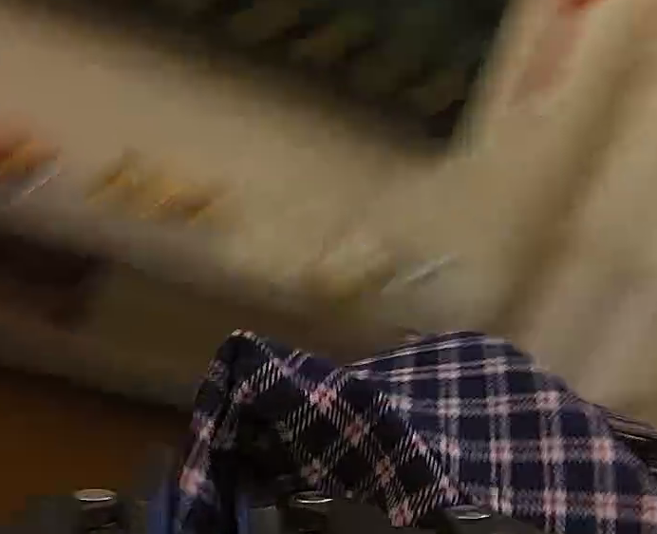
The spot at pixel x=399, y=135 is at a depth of 1.89 metres.
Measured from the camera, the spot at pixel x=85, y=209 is 1.55 metres away.
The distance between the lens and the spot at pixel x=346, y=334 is 1.70 metres.
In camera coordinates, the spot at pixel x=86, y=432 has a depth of 1.52 metres.
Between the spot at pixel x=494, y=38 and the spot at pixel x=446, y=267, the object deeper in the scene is the spot at pixel x=446, y=267.
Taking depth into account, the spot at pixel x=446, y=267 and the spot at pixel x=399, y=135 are 0.47 metres apart.
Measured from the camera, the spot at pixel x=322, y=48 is 1.72 metres away.
